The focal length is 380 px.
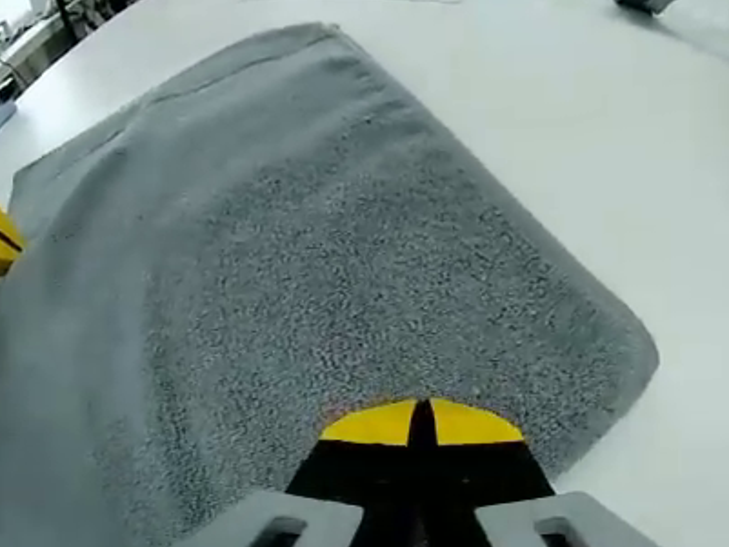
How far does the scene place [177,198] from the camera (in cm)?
19.0

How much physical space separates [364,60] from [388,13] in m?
0.11

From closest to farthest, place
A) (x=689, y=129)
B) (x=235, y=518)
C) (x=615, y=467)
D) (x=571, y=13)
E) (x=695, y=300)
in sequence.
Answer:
(x=235, y=518) < (x=615, y=467) < (x=695, y=300) < (x=689, y=129) < (x=571, y=13)

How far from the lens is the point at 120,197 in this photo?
201mm

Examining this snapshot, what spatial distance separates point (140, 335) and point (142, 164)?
0.405 feet

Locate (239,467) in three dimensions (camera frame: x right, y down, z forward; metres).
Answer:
(-0.045, 0.068, 0.117)

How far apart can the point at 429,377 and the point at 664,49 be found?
363 millimetres

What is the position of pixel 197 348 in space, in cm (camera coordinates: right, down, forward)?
(-6.8, 3.1, 14.3)

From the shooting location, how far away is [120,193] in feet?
0.67

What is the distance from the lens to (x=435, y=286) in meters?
0.14

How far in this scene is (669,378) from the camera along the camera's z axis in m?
0.11

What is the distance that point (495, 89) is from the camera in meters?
0.21

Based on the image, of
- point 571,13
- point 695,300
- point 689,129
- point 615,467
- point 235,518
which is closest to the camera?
point 235,518

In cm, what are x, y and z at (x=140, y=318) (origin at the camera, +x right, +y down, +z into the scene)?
(-10.2, 2.3, 15.4)

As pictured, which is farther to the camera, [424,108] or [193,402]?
[424,108]

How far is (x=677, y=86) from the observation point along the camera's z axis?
200 millimetres

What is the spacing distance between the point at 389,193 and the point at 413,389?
8.5cm

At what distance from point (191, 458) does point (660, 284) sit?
7.93 inches

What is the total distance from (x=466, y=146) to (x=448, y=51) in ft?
0.36

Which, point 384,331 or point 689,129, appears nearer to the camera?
point 384,331

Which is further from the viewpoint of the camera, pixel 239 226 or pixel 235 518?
pixel 239 226

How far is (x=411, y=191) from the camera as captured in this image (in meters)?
0.16

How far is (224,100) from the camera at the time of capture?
23.4 centimetres
